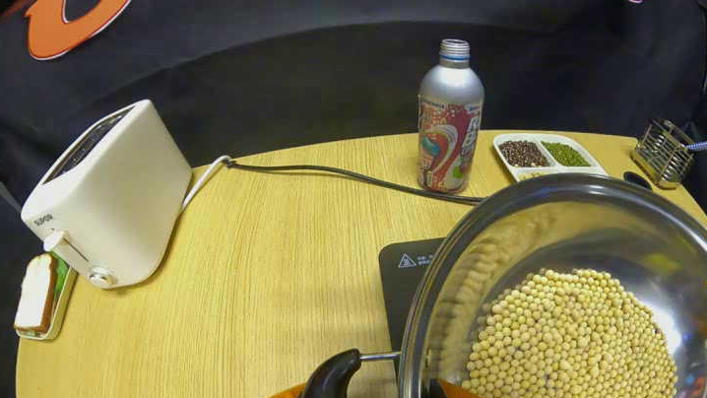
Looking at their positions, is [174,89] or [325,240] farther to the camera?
[174,89]

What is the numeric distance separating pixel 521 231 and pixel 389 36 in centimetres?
39.6

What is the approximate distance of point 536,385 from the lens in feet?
0.424

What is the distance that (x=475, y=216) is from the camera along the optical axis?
153mm

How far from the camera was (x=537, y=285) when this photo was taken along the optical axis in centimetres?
18.1

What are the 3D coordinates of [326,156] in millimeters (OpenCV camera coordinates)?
(-36, -66, 419)

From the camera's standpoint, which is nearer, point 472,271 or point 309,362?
point 472,271

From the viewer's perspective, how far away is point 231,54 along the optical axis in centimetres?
40.7

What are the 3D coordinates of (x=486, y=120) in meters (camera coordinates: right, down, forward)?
(0.234, -0.171, 0.523)

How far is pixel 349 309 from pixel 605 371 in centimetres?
20.5

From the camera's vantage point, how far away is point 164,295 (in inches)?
10.75

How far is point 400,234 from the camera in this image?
29.9 centimetres

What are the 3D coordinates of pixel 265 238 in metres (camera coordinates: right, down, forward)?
(-0.092, 0.044, 0.316)

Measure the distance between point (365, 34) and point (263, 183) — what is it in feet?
0.946

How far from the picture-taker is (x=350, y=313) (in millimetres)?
239

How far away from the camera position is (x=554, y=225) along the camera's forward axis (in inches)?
6.81

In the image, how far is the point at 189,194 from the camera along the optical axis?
38.9 centimetres

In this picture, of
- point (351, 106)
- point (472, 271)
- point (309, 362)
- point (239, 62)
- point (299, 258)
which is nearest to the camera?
point (472, 271)

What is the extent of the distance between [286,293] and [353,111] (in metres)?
0.353

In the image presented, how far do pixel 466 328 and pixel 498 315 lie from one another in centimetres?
2.7

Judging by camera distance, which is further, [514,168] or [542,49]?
[542,49]

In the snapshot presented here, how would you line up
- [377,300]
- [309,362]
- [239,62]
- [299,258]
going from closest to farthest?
[309,362], [377,300], [299,258], [239,62]

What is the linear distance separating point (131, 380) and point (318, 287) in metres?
0.222
